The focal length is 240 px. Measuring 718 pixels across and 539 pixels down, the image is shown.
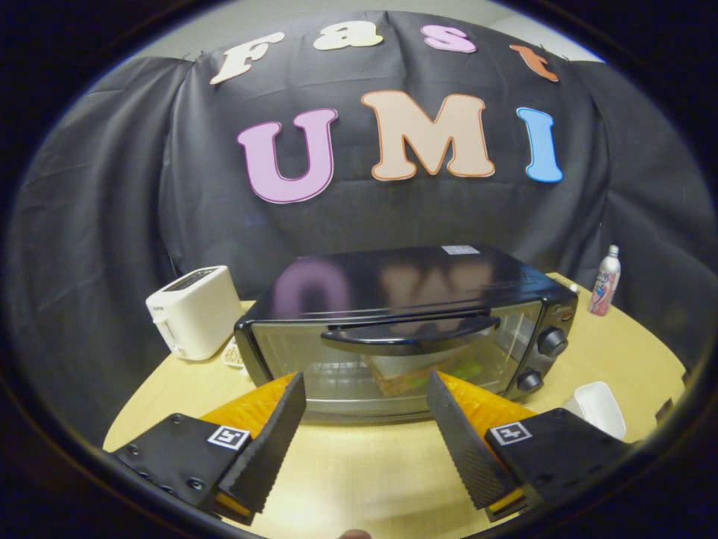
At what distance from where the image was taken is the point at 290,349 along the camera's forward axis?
0.617 ft

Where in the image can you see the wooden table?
[364,464]

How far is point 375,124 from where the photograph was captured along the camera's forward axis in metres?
0.53

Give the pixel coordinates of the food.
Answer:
[420,370]

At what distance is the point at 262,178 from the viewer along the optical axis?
0.60 metres

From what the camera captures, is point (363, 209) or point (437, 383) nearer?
point (437, 383)

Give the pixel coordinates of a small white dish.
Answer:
(596, 408)

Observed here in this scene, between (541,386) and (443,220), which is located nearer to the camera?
(541,386)

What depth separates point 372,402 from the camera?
0.22 m

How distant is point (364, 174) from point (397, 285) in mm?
471

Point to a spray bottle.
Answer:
(605, 281)

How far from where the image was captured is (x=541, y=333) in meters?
0.18

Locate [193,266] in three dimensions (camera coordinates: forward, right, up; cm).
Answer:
(71.7, -57.9, 1.7)

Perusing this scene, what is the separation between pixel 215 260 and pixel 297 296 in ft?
2.07

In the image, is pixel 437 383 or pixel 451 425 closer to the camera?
pixel 451 425

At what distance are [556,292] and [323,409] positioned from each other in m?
0.28

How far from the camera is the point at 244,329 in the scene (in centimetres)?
17.8

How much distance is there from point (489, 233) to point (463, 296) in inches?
22.30

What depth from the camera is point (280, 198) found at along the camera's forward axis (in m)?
0.62

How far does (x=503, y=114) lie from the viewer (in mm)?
500

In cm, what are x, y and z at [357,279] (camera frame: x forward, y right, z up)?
(25.6, -0.1, -1.2)

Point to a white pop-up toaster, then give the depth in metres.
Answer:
(194, 311), 0.369 metres

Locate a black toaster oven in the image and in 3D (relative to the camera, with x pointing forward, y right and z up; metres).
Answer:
(409, 299), at (0.199, 0.042, -0.029)
